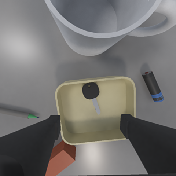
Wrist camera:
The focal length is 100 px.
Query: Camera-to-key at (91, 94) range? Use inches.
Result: Around 6.2 inches.
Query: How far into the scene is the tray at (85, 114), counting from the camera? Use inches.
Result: Around 6.6 inches.
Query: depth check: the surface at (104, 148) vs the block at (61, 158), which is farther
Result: The surface at (104, 148).
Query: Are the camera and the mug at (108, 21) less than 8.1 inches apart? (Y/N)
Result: Y.
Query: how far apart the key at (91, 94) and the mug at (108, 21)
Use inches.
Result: Around 4.3 inches.
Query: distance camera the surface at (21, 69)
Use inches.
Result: Around 5.8 inches.
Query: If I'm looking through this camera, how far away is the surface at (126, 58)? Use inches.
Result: Around 6.2 inches.
